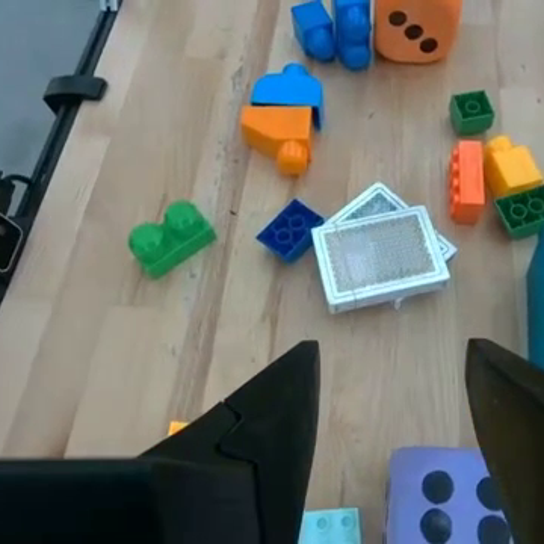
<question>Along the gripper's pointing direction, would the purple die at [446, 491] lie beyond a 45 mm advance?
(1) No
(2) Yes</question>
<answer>2</answer>
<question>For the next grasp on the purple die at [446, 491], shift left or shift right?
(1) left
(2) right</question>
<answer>2</answer>
